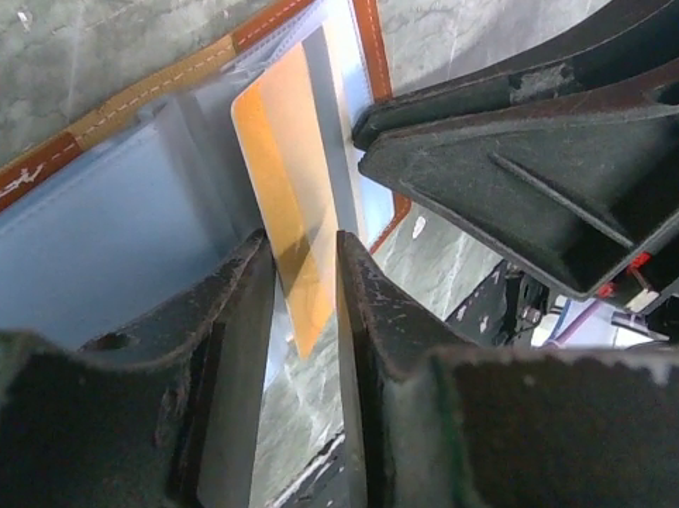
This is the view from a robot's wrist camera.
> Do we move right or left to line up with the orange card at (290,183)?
Left
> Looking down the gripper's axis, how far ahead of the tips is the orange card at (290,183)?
0.4 inches
